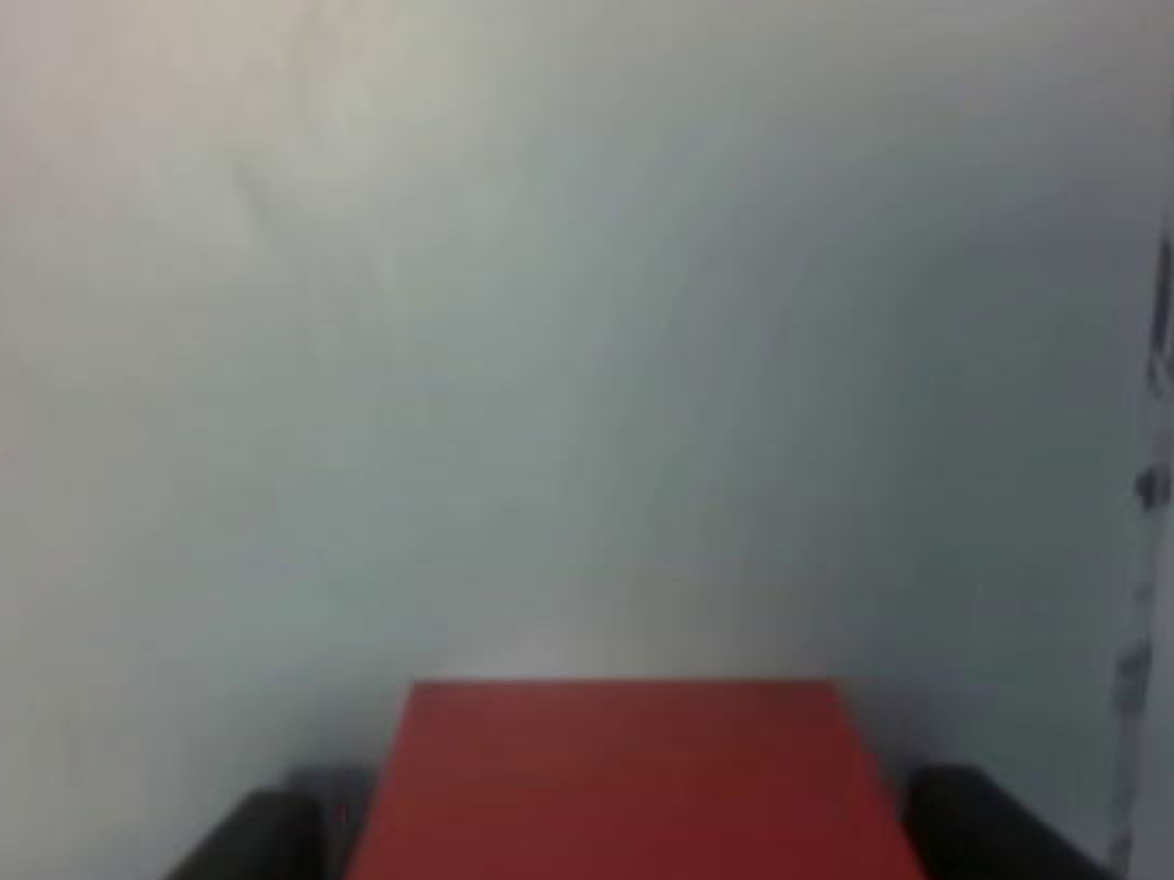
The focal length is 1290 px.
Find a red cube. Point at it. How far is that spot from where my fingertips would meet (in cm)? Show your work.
Where the fingertips would meet: pixel (597, 853), depth ≈ 12.0 cm
Red cube: pixel (638, 857), depth ≈ 9.6 cm
Ahead = object depth − fingertip depth = 9.6 − 12.0 = -2.4 cm
Right of the fingertips ≈ 0.2 cm
Down from the fingertips ≈ -0.6 cm
Straight-line distance = √(ahead² + right² + down²) = √((-2.4)² + 0.2² + (-0.6)²) = 2.5 cm
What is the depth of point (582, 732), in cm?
11.4
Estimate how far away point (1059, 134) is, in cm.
11.1
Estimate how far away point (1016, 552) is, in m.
0.122
